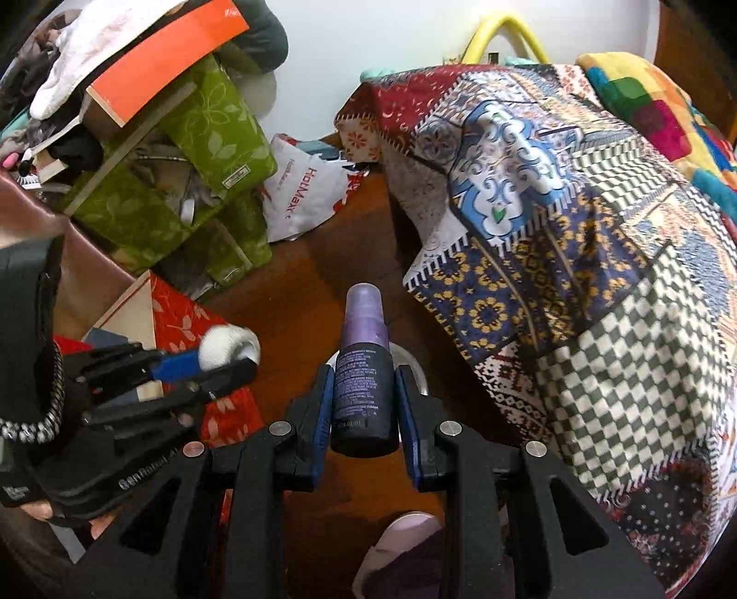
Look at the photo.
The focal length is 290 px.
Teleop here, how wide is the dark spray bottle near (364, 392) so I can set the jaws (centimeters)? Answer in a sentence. The dark spray bottle near (364, 392) is approximately 2.4 centimeters in width.
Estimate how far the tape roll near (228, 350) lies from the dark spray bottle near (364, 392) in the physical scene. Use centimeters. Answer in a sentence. distance from the dark spray bottle near (364, 392) to the tape roll near (228, 350) is roughly 9.9 centimeters
